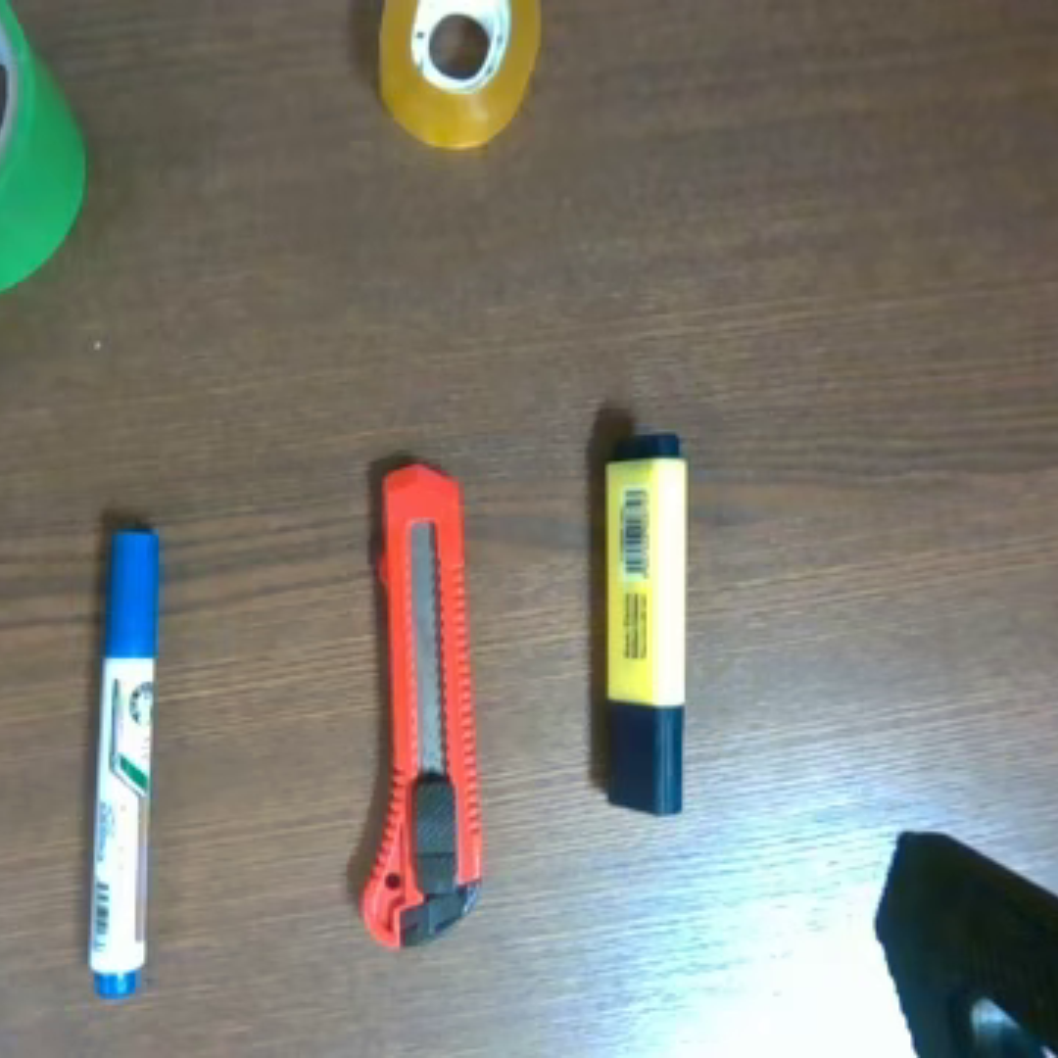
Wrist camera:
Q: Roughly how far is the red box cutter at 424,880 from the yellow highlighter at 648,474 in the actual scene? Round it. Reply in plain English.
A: About 14 cm.
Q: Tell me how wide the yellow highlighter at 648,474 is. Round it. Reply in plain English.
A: That'd be about 2 cm.
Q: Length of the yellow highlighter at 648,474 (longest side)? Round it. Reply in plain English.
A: I'd guess 12 cm.
